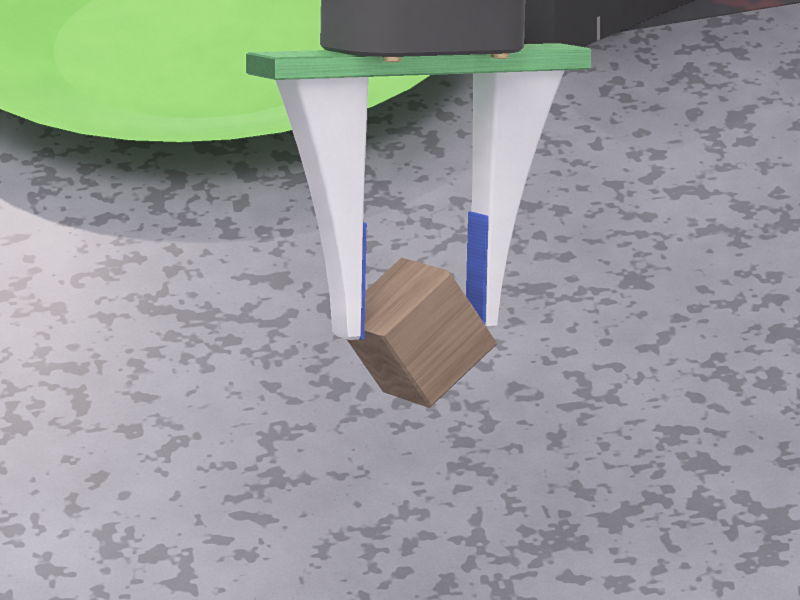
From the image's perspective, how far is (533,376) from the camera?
1151 mm

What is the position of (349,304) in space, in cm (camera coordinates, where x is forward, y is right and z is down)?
(91.3, -1.4, 0.1)

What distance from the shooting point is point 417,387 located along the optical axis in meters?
0.918

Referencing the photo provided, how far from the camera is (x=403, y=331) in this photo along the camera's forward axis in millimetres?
913

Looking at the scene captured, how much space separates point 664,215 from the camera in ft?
4.058

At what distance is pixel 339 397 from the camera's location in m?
1.144

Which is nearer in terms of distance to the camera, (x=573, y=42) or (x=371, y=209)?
(x=371, y=209)

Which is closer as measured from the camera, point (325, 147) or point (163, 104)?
point (325, 147)

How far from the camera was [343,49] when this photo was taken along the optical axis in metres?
0.900

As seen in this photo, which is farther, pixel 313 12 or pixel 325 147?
pixel 313 12

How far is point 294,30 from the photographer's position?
1.358 metres

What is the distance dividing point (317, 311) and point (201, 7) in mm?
231

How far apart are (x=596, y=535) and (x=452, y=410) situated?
0.280 feet

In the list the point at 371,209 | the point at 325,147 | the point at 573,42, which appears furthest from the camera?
the point at 573,42

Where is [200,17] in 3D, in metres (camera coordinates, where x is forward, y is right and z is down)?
(1.370, -0.081, -0.115)

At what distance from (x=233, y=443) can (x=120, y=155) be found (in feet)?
0.657

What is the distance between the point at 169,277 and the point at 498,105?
31.1 cm

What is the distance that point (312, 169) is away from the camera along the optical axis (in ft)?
2.972

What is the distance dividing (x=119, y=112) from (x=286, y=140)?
0.218ft

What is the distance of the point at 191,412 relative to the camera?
1140 millimetres

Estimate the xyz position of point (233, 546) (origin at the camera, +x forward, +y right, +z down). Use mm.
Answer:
(1075, -53, 79)

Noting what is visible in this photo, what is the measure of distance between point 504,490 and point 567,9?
296 mm

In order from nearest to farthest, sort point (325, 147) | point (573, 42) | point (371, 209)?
point (325, 147), point (371, 209), point (573, 42)
